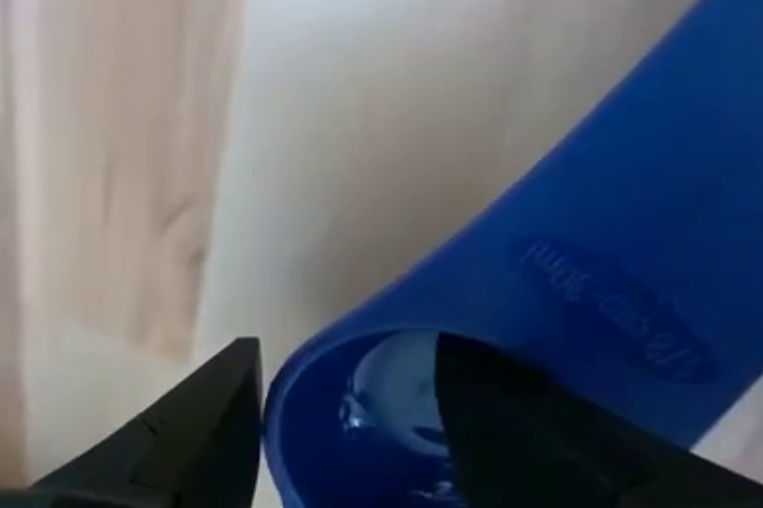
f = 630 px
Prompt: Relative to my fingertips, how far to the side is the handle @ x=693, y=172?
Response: right 0.038 m

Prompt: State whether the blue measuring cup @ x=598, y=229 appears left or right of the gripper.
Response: right

